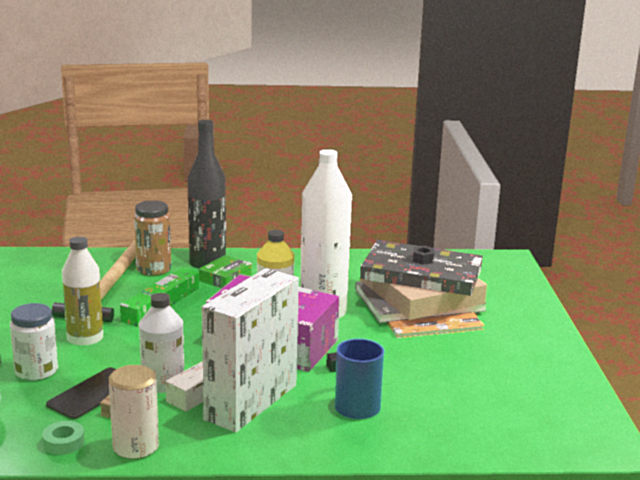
In this picture, how far from the camera is the bottle @ 82,295, in m? A rough figure will do.

1.7 metres

Which one is closer to the lens, pixel 400,234 or the phone @ 82,395, in this image?

the phone @ 82,395

Which one is deeper in the image, the box @ 249,348 or pixel 168,256?

pixel 168,256

How far is the box @ 249,348 away from pixel 530,13, in m? A rough figure will do.

2.3 metres

